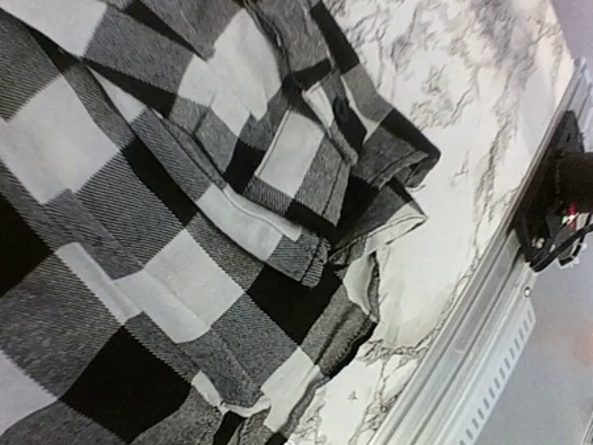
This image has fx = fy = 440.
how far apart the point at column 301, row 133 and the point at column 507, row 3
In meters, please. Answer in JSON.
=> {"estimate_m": 0.287}
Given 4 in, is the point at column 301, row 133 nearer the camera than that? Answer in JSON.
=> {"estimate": false}
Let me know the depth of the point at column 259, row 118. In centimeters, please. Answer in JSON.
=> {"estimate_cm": 18.9}
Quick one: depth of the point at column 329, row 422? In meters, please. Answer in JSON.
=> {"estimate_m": 0.228}
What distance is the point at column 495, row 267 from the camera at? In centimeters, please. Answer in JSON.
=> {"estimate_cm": 32.6}
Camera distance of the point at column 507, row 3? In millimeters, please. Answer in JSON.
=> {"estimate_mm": 339}
